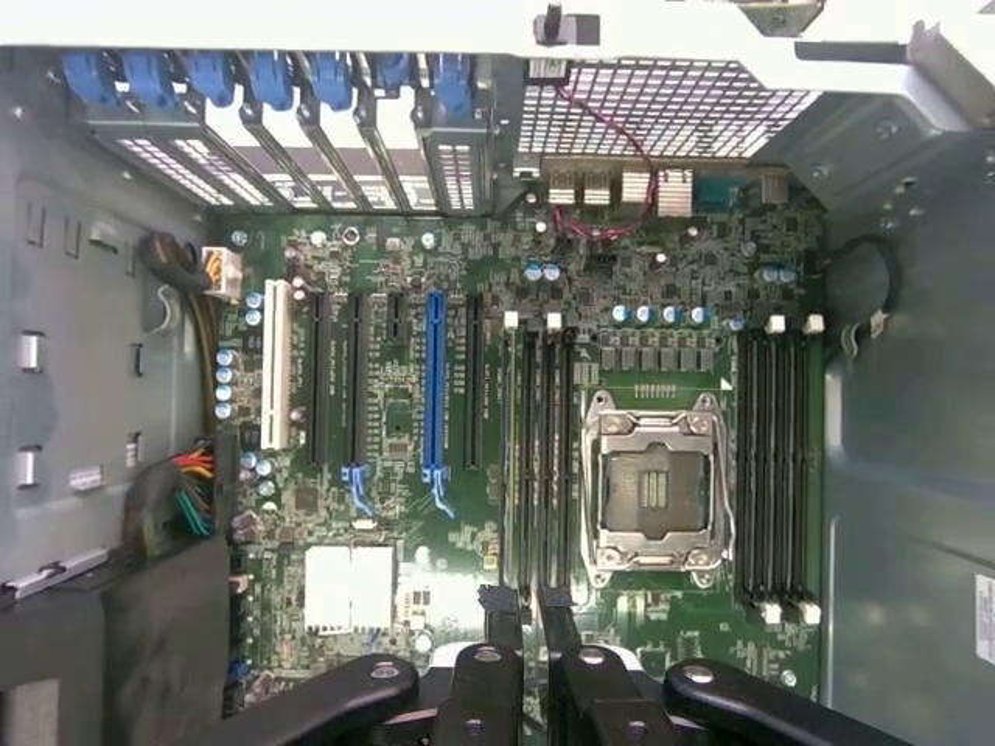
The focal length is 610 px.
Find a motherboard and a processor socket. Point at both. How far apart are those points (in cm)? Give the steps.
Motherboard: pixel (471, 404), depth ~ 32.6 cm
Processor socket: pixel (655, 490), depth ~ 32.5 cm
Gap in the image plane ~ 10.7 cm
Depth gap = 32.6 - 32.5 = 0.1 cm
Total distance = sqrt(gap in the image plane**2 + depth gap**2) = sqrt(10.7**2 + 0.1**2) = 10.7 cm
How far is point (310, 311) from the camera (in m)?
0.325
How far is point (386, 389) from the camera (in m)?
0.327
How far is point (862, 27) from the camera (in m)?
0.195
